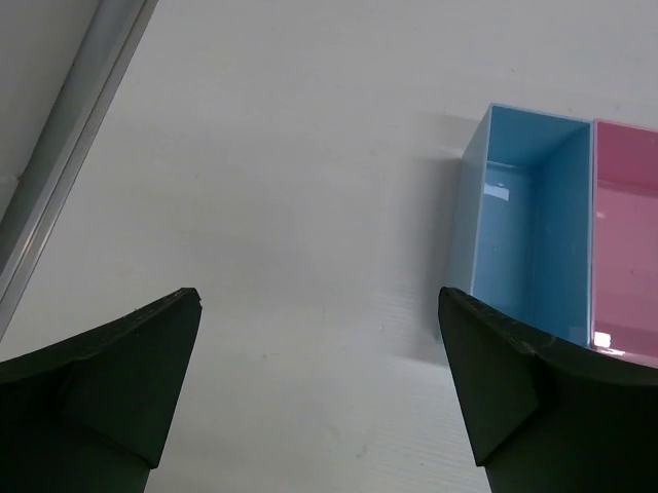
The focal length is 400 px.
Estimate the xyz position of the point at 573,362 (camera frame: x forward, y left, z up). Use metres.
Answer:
(0.077, -0.047, -0.021)

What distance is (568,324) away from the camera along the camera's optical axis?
257 millimetres

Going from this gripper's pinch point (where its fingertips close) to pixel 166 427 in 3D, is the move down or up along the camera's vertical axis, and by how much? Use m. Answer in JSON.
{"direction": "down", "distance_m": 0.037}

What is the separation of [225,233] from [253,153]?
0.078 metres

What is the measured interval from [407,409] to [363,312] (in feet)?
0.250

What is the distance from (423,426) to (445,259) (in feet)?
0.420

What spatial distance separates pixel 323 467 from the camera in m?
0.276

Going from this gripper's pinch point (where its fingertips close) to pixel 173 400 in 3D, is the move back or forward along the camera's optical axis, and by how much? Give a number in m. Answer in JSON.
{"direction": "back", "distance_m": 0.023}

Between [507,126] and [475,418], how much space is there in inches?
10.01

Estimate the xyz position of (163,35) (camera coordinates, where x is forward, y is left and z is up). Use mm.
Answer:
(400, 169, 218)

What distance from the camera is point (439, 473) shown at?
0.902 ft

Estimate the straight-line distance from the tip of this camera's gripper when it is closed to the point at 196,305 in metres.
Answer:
0.045

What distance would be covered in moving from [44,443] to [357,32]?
425mm

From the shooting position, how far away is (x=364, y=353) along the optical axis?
11.83 inches

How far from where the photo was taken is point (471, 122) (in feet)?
1.206

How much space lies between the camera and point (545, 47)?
39.7cm

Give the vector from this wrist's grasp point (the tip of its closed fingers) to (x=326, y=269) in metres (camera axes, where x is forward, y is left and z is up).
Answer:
(0.172, -0.001, 0.002)

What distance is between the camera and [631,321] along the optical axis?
0.306 meters

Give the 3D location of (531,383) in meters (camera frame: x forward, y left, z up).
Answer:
(0.081, -0.041, -0.027)

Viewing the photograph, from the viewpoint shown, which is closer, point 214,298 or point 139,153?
point 214,298

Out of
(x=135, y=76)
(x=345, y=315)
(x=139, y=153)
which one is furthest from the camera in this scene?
(x=135, y=76)

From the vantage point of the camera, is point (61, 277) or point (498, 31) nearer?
point (61, 277)

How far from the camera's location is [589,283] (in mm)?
246

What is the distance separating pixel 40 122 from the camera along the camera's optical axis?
0.409 meters

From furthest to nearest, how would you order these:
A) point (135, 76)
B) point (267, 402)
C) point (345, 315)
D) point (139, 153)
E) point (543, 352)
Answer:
point (135, 76) → point (139, 153) → point (345, 315) → point (267, 402) → point (543, 352)

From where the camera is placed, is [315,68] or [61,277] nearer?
[61,277]

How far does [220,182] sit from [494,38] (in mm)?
306
